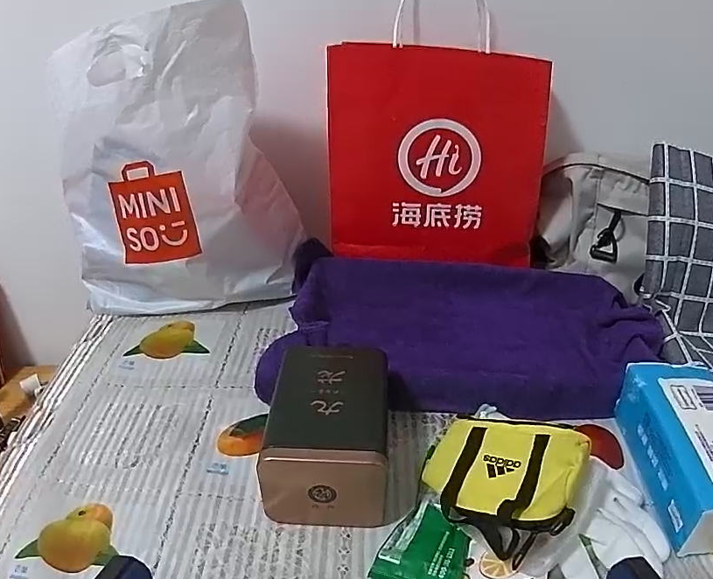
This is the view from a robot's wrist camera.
Range to the surface at (x=302, y=407)?
A) 0.35 metres
B) 0.17 metres
A
distance from camera to the surface at (x=260, y=552)?
A) 0.32 metres
B) 0.07 metres
C) 0.15 metres
A
Give me the range from the camera to the surface at (x=185, y=244).
A) 0.51 metres
B) 0.34 metres
C) 0.76 metres
A
Give the 3D distance separating the surface at (x=302, y=407) and the surface at (x=25, y=263).
A) 0.64 metres
B) 1.36 metres
C) 0.30 metres
A
closer one? the surface at (x=498, y=107) / the surface at (x=25, y=263)
A) the surface at (x=498, y=107)
B) the surface at (x=25, y=263)
A
